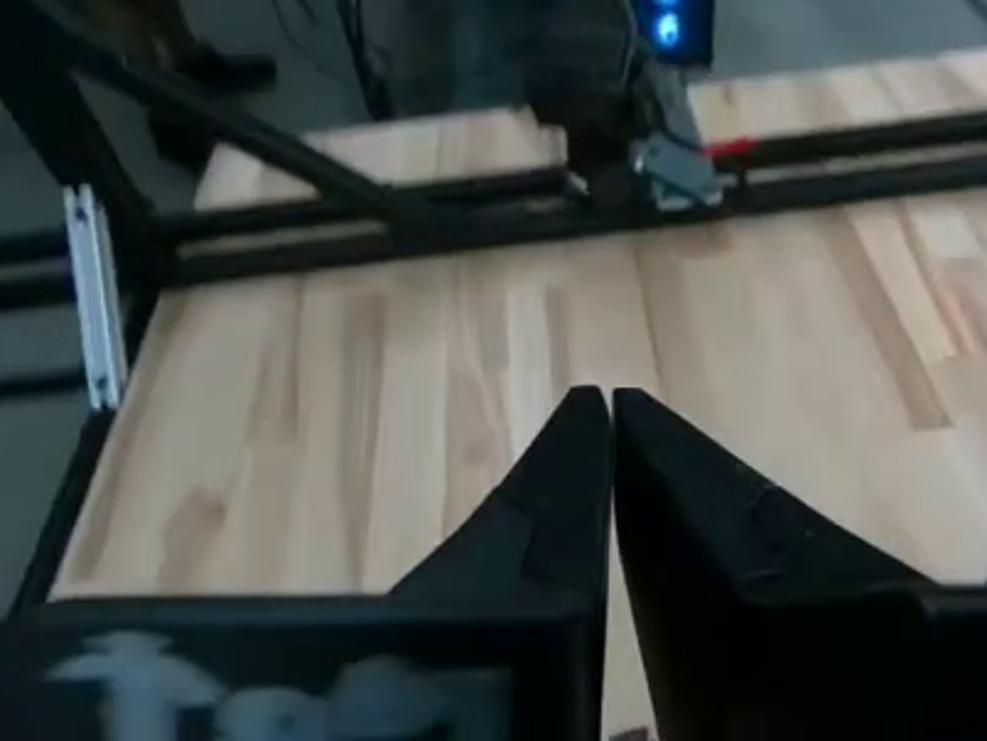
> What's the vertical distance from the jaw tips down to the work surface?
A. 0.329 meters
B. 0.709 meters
A
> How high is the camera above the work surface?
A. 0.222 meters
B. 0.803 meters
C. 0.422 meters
C
